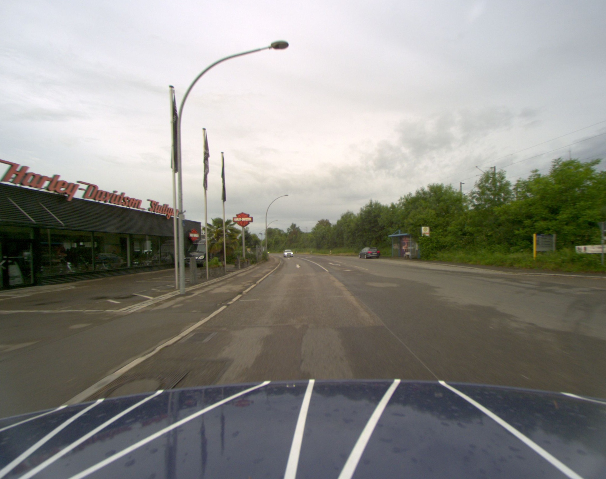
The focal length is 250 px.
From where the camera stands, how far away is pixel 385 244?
40098 millimetres

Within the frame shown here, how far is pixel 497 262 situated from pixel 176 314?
19.7 m

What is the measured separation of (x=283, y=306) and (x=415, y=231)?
22.7 m

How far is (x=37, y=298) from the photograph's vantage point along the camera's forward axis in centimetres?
941

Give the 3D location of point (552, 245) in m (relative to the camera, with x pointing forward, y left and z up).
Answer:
(15.13, -15.55, -0.37)

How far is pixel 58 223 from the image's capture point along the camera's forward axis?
12780mm

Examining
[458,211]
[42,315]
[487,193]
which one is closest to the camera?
[42,315]

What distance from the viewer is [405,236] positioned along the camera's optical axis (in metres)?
30.9

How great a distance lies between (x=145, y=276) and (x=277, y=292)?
36.0ft

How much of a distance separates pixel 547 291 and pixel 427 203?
69.6 ft

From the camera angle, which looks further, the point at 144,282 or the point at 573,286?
the point at 144,282

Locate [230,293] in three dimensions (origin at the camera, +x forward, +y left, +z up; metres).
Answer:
(9.91, 2.84, -2.12)

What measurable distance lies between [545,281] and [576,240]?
304 inches

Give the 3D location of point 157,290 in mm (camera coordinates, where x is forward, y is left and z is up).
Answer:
(10707, 6047, -2168)

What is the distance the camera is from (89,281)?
14.1 metres

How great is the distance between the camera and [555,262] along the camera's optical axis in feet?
45.4

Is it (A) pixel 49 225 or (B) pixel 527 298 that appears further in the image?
(A) pixel 49 225

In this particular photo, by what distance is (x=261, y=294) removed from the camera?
9.84 metres

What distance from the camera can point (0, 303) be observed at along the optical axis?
8615 millimetres

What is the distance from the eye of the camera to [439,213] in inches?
1040

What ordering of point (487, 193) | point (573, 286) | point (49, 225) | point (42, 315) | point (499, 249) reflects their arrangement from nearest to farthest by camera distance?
point (42, 315) → point (573, 286) → point (49, 225) → point (499, 249) → point (487, 193)

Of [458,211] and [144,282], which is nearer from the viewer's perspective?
[144,282]

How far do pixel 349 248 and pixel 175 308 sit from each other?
151ft
